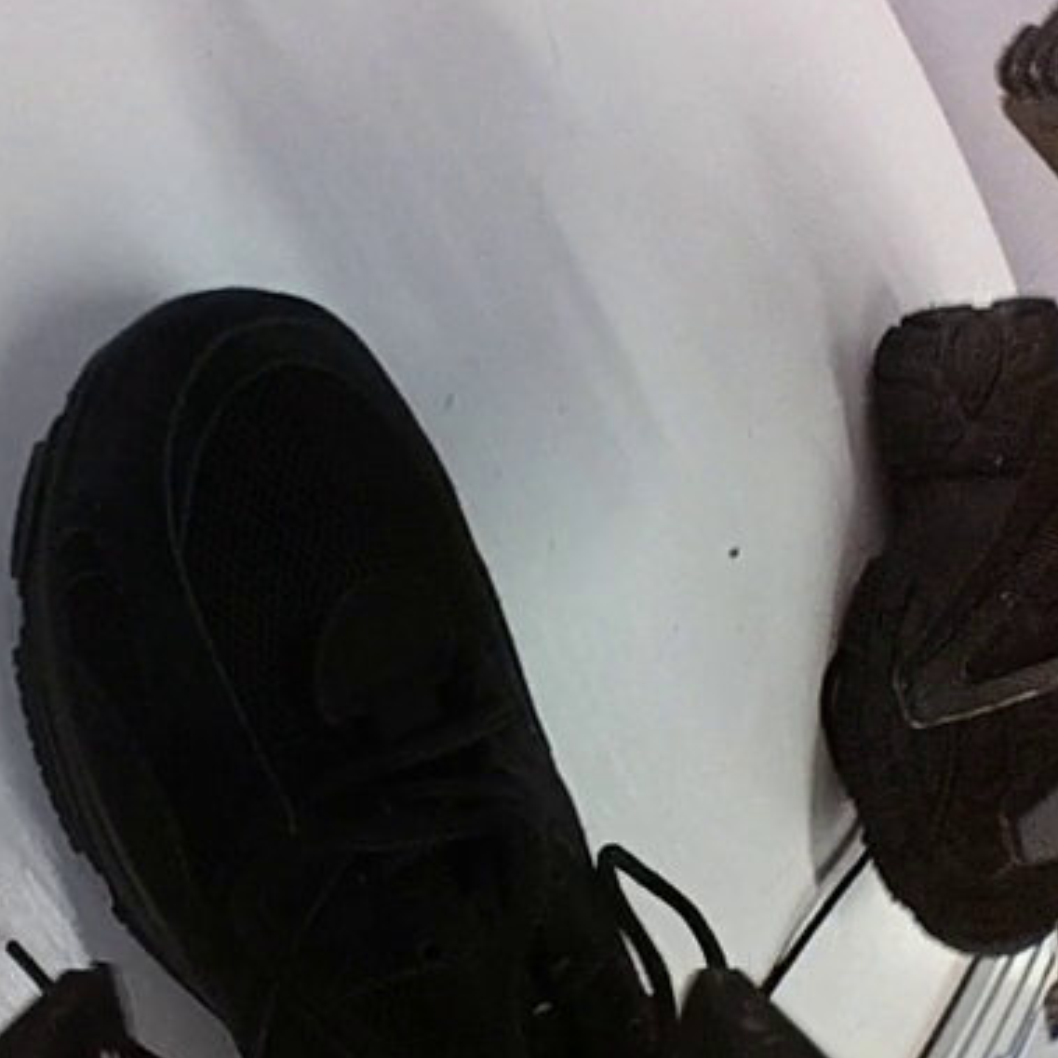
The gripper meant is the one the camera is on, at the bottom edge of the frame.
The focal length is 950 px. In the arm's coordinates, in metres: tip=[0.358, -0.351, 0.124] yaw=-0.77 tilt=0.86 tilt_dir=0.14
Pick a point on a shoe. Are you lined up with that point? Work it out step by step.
Shoe: at (297, 757)
Where the gripper would land if lowered vertically: (156, 895)
Gap right in the image ≈ 0.014 m
Gap up in the image ≈ 0.026 m
Image right, in the arm's axes = (cos(yaw), sin(yaw)) = (cos(-0.77), sin(-0.77)) = (0.718, -0.696)
Image up, in the arm's axes = (-sin(yaw), cos(yaw)) = (0.696, 0.718)
Move = gap right * image right + gap up * image up = 0.014 * (0.718, -0.696) + 0.026 * (0.696, 0.718) = (0.028, 0.009) m
Target = tip + move = (0.358, -0.351) + (0.028, 0.009) = (0.386, -0.342) m
Length of the move = sqrt(0.028^2 + 0.009^2) = 0.029 m
Lined up (within 0.02 m)? 0.029 >= 0.02, so no
